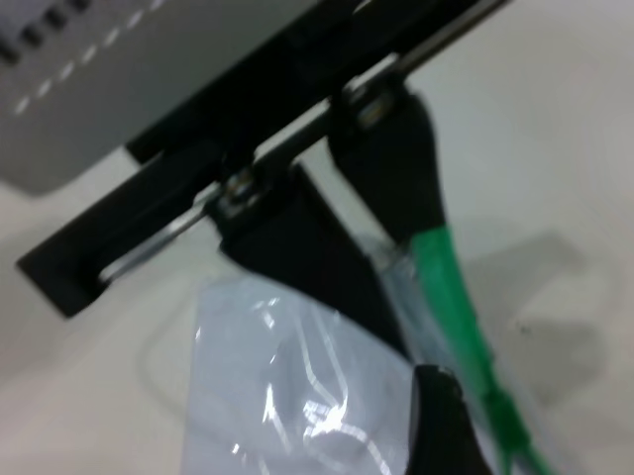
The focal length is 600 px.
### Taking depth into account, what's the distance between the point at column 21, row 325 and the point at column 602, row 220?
32.9 cm

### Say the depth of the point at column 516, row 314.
26.7 cm

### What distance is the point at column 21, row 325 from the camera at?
37.1 cm

